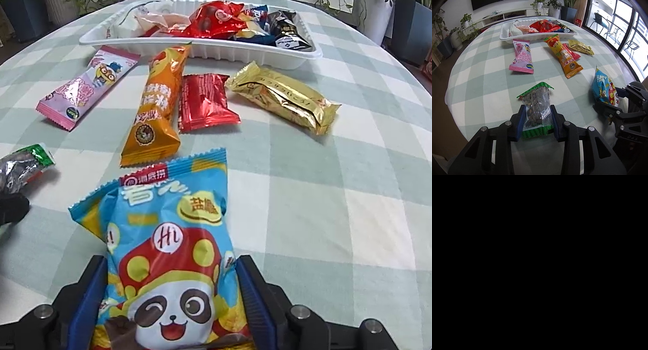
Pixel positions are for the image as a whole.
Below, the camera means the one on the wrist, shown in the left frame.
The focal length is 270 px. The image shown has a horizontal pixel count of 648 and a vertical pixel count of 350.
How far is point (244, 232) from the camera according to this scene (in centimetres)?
13.9

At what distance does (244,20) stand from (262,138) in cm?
17.4

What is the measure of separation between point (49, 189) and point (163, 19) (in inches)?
9.70

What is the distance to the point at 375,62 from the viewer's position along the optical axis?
1.014 feet

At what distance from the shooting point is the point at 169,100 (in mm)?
172

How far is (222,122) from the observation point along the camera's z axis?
18.4 centimetres

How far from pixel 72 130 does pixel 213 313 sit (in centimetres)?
18.1

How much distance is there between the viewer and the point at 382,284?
119 mm

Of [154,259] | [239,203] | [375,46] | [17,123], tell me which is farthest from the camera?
[375,46]

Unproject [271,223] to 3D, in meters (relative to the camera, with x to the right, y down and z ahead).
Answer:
(0.031, 0.026, 0.143)

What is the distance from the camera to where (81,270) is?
119mm

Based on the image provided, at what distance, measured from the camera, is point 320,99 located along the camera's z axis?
0.664ft

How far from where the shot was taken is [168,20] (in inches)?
11.52

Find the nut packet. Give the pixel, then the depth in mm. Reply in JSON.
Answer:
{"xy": [10, 169], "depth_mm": 131}

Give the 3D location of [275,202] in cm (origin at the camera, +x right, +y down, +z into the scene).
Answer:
(3.5, 1.6, 15.3)

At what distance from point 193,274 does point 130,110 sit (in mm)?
164

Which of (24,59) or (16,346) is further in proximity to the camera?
(24,59)

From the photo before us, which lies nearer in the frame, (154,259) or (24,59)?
(154,259)
